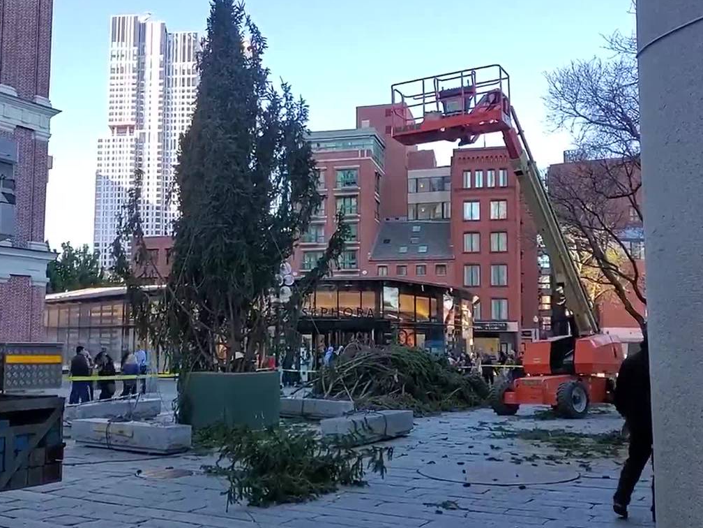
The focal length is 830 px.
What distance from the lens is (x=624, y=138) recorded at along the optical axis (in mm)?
24418

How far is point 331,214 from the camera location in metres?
69.3

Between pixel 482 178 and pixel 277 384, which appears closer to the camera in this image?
pixel 277 384

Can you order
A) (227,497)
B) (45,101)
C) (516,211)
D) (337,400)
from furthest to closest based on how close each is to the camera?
(516,211) > (45,101) > (337,400) > (227,497)

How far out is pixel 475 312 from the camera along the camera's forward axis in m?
65.6

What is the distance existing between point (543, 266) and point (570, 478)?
61.7 meters

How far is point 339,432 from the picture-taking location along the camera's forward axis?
12661 millimetres

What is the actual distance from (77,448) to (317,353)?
74.9 feet

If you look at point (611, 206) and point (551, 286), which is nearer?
point (551, 286)

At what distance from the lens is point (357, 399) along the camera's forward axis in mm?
18835

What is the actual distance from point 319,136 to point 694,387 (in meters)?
72.8

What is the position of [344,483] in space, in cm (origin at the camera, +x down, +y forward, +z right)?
(251, 955, -9)

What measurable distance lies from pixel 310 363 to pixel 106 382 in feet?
35.4

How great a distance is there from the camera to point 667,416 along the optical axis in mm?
3669

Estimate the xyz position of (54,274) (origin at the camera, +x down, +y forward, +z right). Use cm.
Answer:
(78, 6305, -2273)

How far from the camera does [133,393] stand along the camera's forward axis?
2259 cm

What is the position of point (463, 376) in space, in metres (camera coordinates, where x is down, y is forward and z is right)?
(3.06, 22.74, 3.04)

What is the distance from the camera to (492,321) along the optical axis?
2583 inches

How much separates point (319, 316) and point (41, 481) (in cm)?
4072

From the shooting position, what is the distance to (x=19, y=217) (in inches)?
1097

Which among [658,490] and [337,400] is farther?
[337,400]

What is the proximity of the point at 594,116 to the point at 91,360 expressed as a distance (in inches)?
865

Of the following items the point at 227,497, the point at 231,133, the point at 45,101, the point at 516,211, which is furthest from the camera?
the point at 516,211
